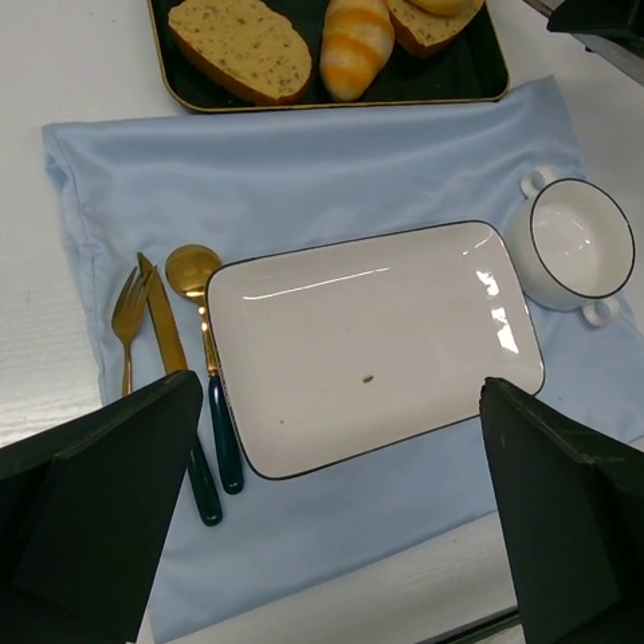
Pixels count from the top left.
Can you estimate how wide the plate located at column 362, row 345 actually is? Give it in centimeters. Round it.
Roughly 15 cm.
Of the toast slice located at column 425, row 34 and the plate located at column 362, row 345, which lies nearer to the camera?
The plate.
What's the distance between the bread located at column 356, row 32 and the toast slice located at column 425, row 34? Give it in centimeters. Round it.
Roughly 7 cm.
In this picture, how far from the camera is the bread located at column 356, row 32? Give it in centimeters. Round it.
Roughly 43 cm.
